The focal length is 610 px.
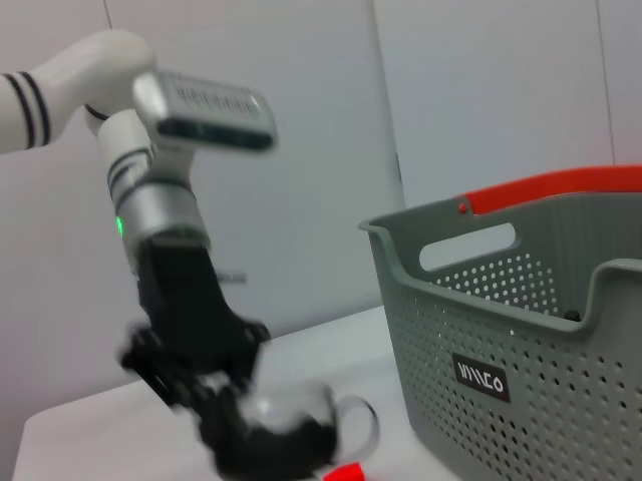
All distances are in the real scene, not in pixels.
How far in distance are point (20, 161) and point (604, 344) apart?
746 mm

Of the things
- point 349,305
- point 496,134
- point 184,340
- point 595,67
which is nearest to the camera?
point 184,340

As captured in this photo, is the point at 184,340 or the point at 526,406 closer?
the point at 526,406

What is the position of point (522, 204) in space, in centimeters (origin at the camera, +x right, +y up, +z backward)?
(19.3, 3.7, -60.4)

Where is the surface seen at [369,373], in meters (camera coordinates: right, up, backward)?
(0.050, -0.153, -0.713)

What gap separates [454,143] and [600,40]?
0.248 m

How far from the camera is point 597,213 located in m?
0.581

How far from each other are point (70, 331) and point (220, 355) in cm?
49.5

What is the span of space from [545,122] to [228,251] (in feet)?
1.517

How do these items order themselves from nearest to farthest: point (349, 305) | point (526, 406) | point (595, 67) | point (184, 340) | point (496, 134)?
point (526, 406) < point (184, 340) < point (595, 67) < point (496, 134) < point (349, 305)

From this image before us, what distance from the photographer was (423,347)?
0.468 meters

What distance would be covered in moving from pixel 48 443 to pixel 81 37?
507mm

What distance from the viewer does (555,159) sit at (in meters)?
0.703

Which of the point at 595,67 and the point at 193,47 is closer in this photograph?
the point at 595,67

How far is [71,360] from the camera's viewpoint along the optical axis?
0.847 meters

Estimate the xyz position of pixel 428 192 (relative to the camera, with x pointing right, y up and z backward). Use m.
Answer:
(0.152, 0.075, -0.909)

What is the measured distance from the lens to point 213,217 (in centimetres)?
87.7

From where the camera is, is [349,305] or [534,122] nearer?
[534,122]

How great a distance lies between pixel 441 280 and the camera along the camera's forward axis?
583 millimetres

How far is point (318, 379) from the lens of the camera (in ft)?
2.368

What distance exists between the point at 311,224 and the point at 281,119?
16.2 centimetres

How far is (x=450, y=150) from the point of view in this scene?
2.782ft

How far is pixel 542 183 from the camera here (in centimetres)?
60.6
